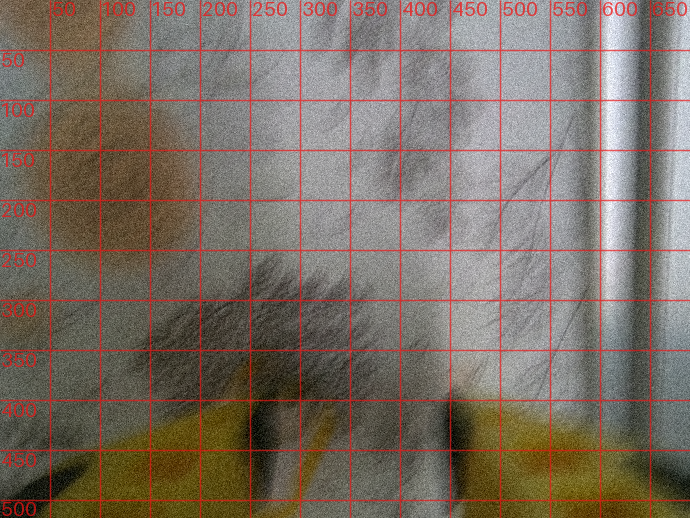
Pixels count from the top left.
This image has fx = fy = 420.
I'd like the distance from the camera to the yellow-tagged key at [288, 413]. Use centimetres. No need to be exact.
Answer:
11
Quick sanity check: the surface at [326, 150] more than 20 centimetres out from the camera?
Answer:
no
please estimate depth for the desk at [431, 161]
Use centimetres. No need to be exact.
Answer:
10
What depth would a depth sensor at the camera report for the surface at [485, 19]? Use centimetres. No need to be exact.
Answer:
9
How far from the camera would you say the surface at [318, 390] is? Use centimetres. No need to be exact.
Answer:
11
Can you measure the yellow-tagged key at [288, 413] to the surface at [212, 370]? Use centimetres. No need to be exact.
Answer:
2
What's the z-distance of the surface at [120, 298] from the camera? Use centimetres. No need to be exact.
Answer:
10
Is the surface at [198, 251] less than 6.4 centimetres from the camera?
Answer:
no
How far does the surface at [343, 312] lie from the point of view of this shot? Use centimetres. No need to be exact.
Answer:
11
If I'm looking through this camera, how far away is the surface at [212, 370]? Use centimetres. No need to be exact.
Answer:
11
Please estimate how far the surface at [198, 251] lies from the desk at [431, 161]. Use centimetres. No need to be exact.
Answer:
6
